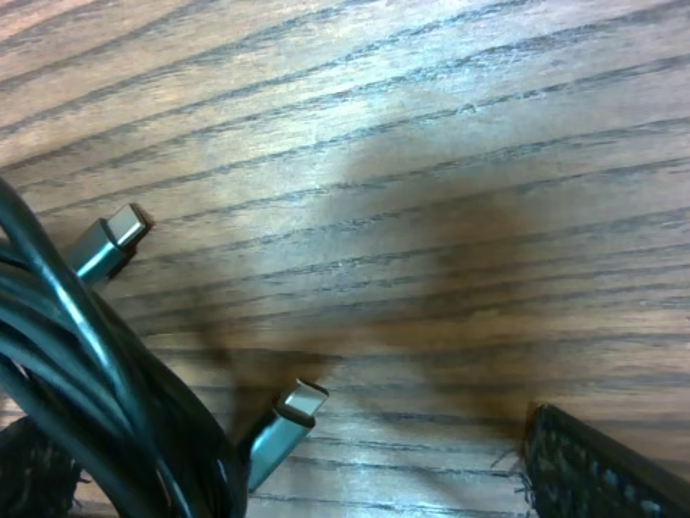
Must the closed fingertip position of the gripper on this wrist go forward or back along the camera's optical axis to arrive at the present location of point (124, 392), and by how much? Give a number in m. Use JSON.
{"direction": "back", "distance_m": 0.019}

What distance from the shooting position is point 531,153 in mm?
93

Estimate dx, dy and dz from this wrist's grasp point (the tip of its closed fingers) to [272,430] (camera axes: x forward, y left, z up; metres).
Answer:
(0.010, 0.010, -0.004)

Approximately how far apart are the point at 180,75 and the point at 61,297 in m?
0.057

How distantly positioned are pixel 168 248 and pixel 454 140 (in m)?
0.069

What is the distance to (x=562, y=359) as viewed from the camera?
0.320ft

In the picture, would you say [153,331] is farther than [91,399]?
Yes

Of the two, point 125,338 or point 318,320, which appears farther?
point 318,320

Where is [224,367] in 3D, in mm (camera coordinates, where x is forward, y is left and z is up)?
(110, 29, -26)

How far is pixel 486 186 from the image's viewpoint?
0.096 metres

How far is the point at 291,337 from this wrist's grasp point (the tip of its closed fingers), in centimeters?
2.1

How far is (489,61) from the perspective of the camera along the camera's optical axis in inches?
3.64

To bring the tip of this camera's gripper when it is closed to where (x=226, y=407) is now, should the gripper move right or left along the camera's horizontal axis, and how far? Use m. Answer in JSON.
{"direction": "left", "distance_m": 0.022}

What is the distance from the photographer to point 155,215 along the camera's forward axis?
0.353 ft

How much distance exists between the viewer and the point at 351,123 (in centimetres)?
9.8

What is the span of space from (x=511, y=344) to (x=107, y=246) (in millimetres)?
93

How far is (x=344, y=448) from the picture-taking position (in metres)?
0.108

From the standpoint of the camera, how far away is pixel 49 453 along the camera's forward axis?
0.244 ft

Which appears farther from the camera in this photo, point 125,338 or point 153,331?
point 153,331

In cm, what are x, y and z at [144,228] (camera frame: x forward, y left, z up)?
(10.8, 4.8, 0.7)

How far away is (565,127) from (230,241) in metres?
0.073

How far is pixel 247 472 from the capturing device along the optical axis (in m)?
0.105

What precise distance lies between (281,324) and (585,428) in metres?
0.062

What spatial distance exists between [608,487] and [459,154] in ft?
0.204

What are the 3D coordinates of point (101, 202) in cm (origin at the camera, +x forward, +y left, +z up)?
(10.9, 5.9, 1.4)
